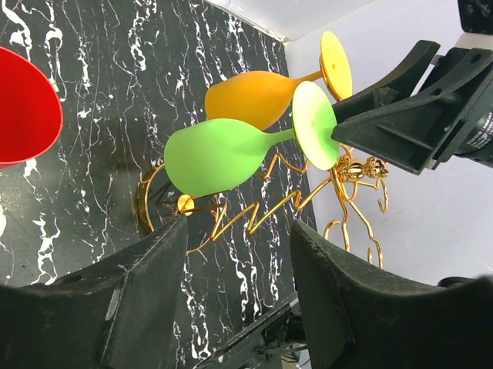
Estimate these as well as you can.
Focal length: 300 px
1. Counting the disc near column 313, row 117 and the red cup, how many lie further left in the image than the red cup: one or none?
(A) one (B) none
B
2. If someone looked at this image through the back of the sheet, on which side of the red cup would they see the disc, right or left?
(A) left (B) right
A
